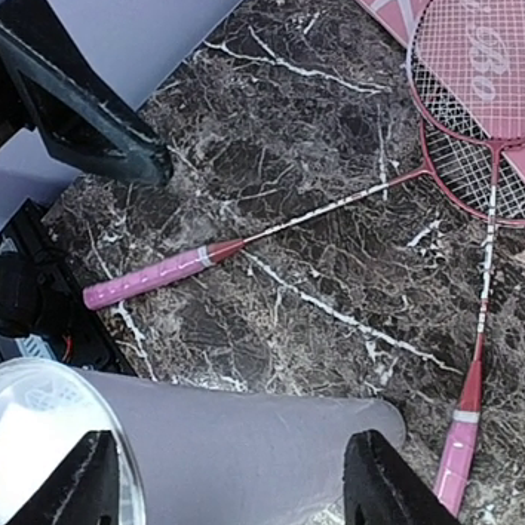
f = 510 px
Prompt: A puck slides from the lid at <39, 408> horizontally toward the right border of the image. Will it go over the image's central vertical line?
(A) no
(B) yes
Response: (B)

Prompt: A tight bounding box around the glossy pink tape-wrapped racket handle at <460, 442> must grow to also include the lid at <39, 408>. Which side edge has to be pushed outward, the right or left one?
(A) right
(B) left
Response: (B)

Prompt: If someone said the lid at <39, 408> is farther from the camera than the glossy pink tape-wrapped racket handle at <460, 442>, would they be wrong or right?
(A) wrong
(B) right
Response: (A)

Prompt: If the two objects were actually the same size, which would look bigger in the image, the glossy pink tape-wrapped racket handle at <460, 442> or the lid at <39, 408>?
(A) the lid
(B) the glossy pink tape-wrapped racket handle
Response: (A)

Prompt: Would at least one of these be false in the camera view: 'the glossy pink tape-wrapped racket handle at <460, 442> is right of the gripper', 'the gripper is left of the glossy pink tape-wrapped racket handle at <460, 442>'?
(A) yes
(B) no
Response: (B)

